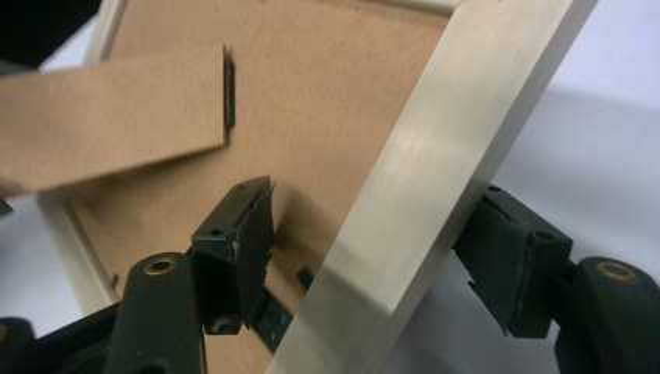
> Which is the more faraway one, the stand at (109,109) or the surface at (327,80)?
The stand at (109,109)
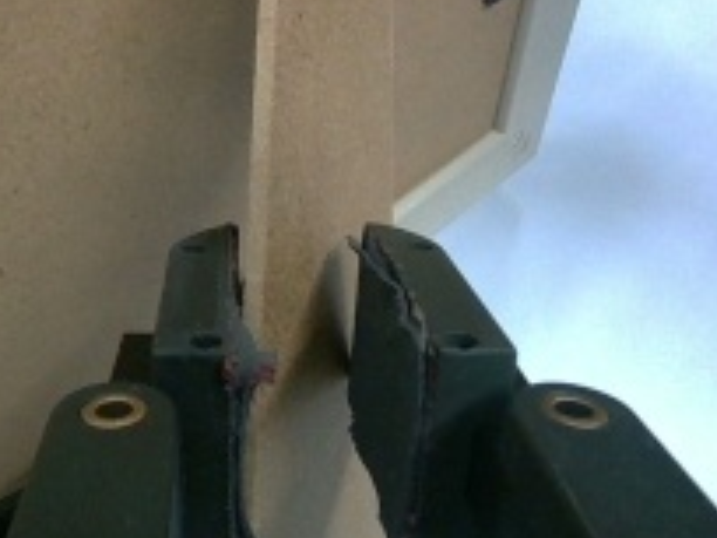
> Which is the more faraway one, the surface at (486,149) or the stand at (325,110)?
The surface at (486,149)
